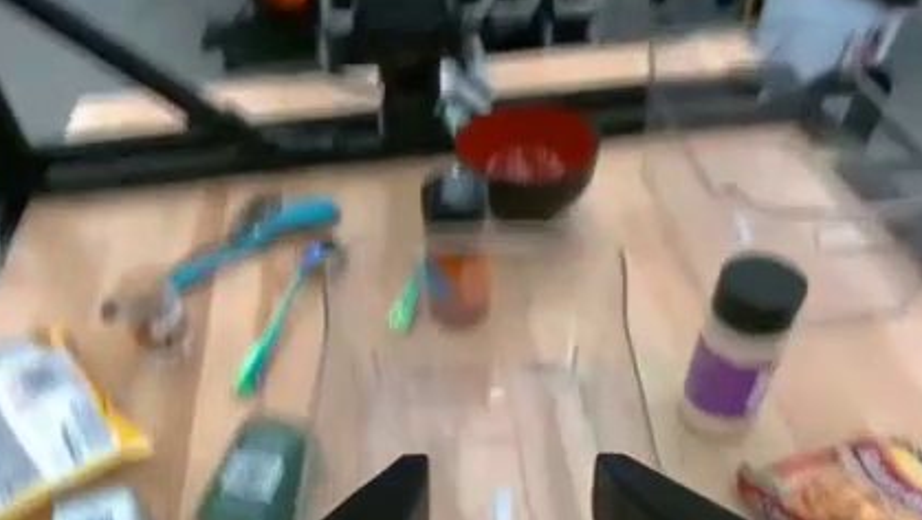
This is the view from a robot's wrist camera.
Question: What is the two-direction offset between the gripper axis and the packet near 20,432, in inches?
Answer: left by 10.3 in, then down by 5.2 in

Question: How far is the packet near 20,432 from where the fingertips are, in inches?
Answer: 16.0 in

